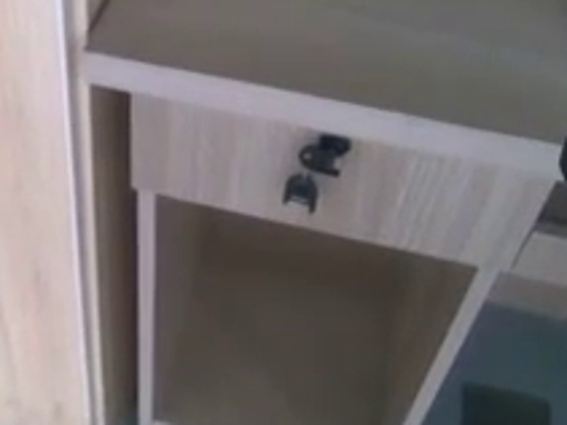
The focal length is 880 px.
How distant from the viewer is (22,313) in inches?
32.20

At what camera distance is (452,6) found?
0.643 m

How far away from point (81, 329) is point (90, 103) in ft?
0.941

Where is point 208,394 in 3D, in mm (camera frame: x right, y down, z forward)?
(-89, 215, 1048)

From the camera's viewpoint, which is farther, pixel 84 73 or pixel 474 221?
pixel 474 221

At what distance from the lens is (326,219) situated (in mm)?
661

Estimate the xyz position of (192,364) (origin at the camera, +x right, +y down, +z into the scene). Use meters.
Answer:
(-0.110, 0.183, 1.065)

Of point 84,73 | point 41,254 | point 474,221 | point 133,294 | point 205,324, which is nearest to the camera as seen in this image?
point 84,73

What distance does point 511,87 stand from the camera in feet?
1.962

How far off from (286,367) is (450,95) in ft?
1.874

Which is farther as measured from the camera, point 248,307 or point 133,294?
point 248,307

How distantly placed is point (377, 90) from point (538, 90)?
0.104 metres

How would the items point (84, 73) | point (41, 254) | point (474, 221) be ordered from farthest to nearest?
point (41, 254) → point (474, 221) → point (84, 73)

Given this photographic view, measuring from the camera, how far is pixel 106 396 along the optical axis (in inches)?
36.85

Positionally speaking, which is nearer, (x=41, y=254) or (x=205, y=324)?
(x=41, y=254)

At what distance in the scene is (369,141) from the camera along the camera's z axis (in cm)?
59.8

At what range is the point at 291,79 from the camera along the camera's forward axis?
578mm

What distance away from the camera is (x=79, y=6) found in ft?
1.839

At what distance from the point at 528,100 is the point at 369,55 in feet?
0.338

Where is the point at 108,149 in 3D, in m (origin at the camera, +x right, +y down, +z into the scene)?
(-0.136, -0.049, 0.682)

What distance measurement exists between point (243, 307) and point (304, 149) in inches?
21.51

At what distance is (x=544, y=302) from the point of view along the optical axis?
1301 millimetres

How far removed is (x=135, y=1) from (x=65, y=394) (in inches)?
18.89
